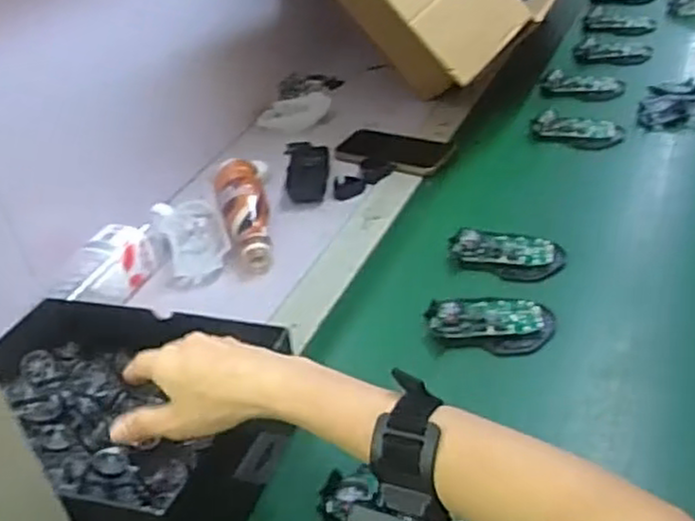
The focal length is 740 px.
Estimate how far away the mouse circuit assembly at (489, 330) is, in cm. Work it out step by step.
Endpoints: (426, 323), (555, 330)
True span ≈ 12.1 cm
Span in the image = sqrt((555 - 426)^2 + (330 - 323)^2) = 129 px
Depth = focal length * true span / span in the image = 740 * 12.1 / 129 = 69.4 cm
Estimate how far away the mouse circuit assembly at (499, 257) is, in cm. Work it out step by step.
Endpoints: (448, 249), (565, 263)
True span ≈ 12.6 cm
Span in the image = sqrt((565 - 448)^2 + (263 - 249)^2) = 118 px
Depth = focal length * true span / span in the image = 740 * 12.6 / 118 = 79.0 cm
